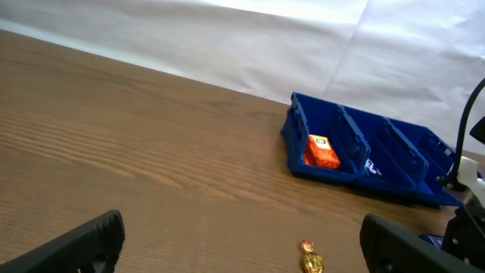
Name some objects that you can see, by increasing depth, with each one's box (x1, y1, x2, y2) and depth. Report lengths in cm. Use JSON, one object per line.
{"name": "blue package", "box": [418, 234, 443, 249], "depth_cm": 32.2}
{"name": "orange snack package", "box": [304, 134, 340, 169], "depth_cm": 39.0}
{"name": "blue plastic bin", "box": [345, 107, 428, 199], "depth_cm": 41.6}
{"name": "blue package", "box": [365, 158, 382, 177], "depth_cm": 42.4}
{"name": "blue plastic bin", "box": [281, 93, 369, 184], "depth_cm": 49.3}

